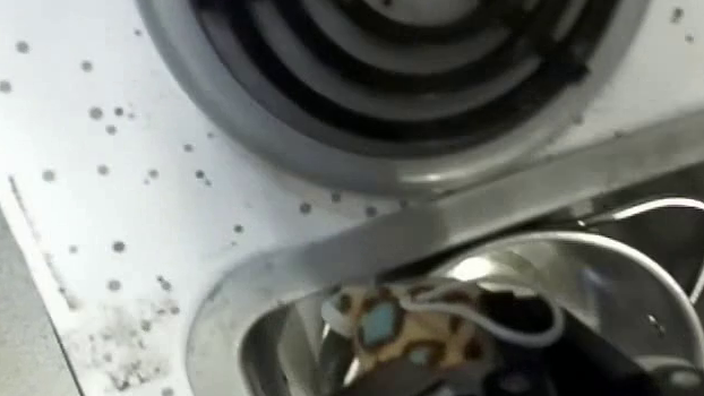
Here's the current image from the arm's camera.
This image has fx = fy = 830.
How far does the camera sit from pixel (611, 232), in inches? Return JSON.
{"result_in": 9.3}
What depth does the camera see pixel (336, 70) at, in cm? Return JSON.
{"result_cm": 19.6}
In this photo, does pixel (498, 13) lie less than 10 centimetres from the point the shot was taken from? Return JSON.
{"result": false}
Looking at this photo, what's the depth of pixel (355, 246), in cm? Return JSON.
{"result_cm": 21.7}
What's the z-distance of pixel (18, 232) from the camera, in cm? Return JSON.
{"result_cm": 20.2}
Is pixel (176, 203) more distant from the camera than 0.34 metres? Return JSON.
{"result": false}
